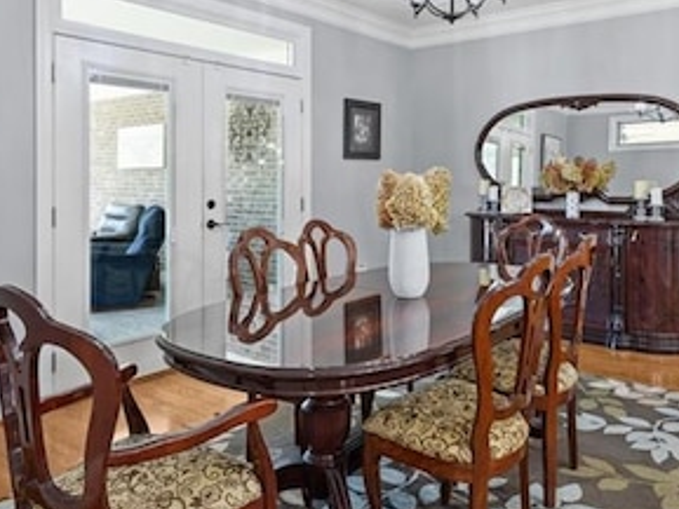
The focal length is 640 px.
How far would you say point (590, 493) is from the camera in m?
2.38

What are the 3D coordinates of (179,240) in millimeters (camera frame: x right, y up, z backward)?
(-942, 111, -4045)

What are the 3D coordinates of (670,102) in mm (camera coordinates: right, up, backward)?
(2342, 1077, -4169)

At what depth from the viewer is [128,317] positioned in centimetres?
394

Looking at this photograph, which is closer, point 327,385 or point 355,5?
point 327,385

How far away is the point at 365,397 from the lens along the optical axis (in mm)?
2805

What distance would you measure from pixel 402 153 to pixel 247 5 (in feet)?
6.58

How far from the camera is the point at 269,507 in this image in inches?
67.0

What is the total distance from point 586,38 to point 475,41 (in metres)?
0.97

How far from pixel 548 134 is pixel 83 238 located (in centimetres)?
331

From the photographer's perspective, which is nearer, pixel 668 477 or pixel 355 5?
pixel 668 477

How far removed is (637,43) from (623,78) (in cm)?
27

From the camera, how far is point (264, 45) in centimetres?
443

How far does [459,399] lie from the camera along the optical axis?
2.04 m

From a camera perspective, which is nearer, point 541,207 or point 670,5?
point 670,5

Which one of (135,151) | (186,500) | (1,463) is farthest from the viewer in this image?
(135,151)

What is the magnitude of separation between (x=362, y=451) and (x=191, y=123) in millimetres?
2561

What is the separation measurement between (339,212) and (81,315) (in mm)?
2105

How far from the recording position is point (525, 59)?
192 inches

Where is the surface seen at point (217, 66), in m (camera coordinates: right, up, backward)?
(-0.77, 1.23, -4.12)

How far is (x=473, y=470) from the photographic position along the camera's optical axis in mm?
1786

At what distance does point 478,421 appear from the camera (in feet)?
5.72

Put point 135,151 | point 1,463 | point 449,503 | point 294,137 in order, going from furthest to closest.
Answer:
point 294,137
point 135,151
point 1,463
point 449,503
